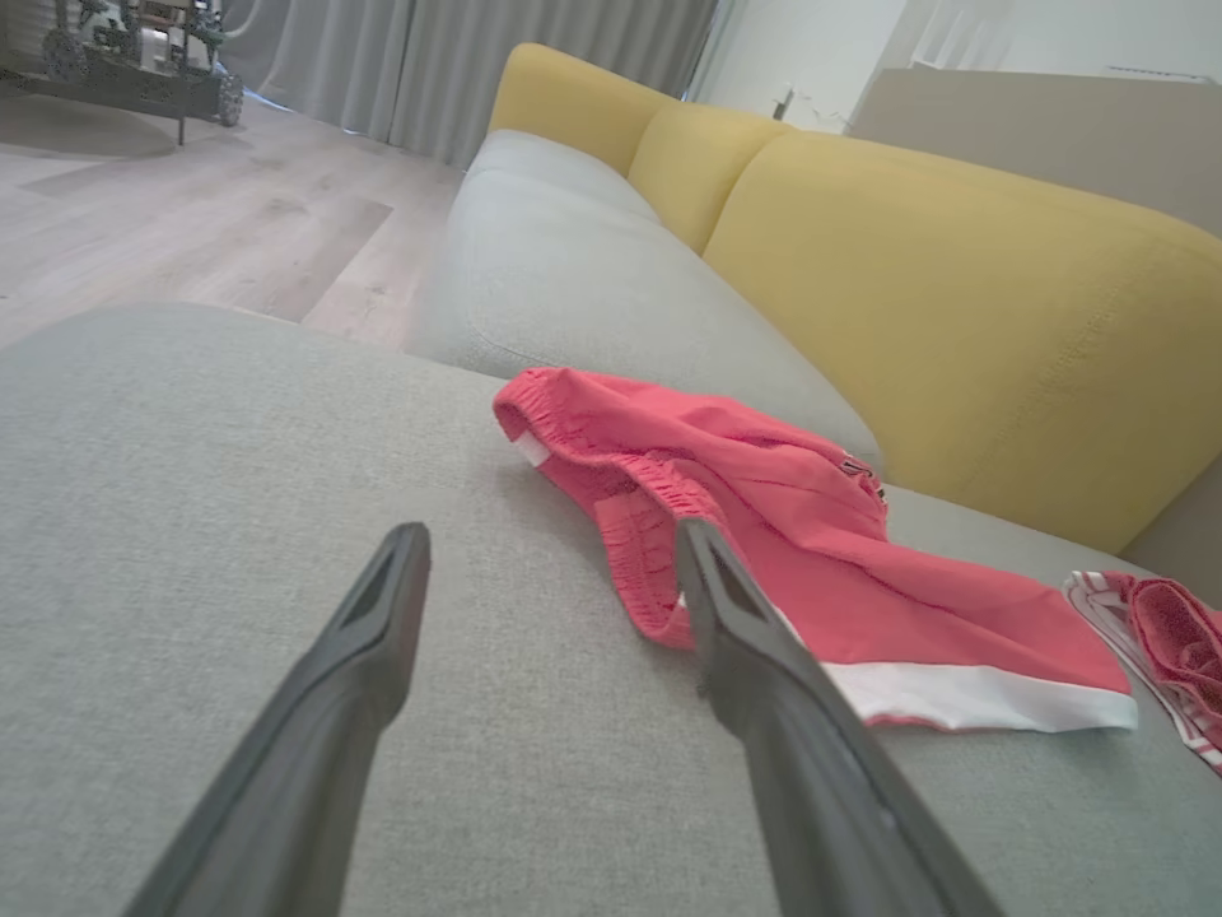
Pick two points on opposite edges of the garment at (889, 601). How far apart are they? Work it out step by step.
Real size ~ 31.9 cm
Edges: (518, 448), (1133, 702)
Apparent size = sqrt((1133 - 518)**2 + (702 - 448)**2) = 665 px
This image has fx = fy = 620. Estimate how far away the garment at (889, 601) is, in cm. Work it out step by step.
Distance = focal length * real size / apparent size = 620 * 31.9 / 665 = 29.7 cm
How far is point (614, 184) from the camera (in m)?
2.00
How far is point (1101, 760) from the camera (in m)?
0.30
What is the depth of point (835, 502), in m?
0.30
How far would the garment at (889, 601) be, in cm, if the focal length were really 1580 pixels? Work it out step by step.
Distance = focal length * real size / apparent size = 1580 * 31.9 / 665 = 75.8 cm
